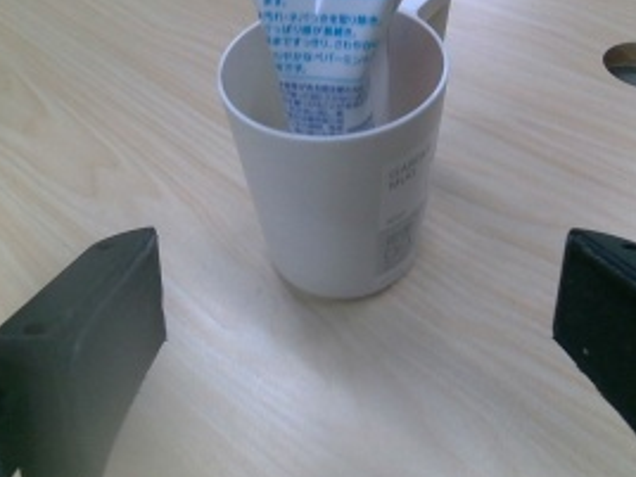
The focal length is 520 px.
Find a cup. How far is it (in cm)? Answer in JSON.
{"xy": [340, 186], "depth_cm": 16.1}
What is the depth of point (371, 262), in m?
0.199
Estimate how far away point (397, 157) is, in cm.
15.7
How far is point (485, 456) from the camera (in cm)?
18.0
